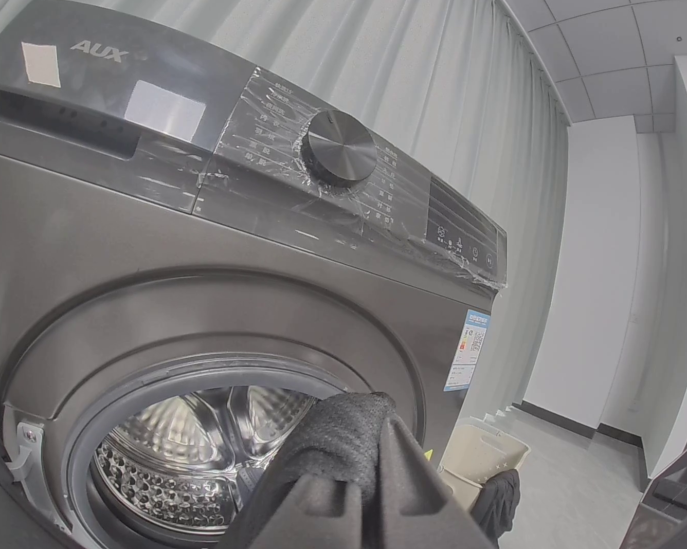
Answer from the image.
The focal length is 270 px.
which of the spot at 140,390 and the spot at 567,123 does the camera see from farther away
The spot at 567,123.
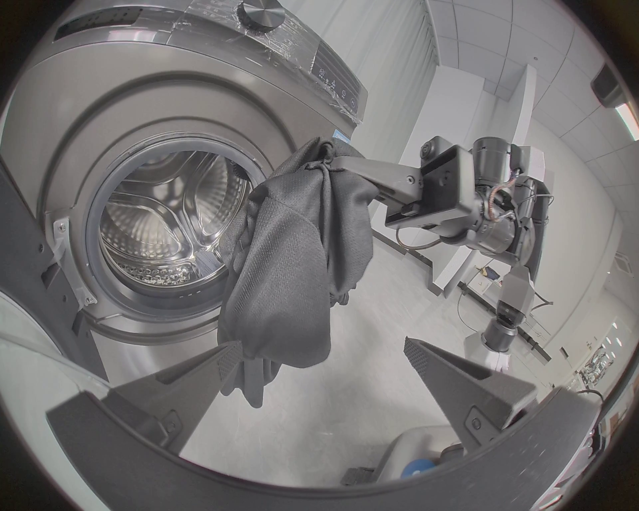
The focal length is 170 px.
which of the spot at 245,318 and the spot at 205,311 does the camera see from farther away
The spot at 205,311.
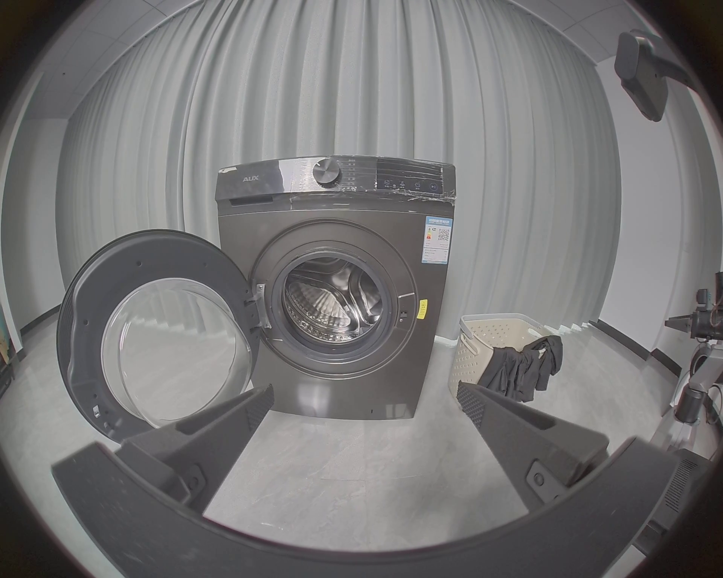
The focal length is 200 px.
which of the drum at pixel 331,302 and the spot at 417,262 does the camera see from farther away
The drum at pixel 331,302.
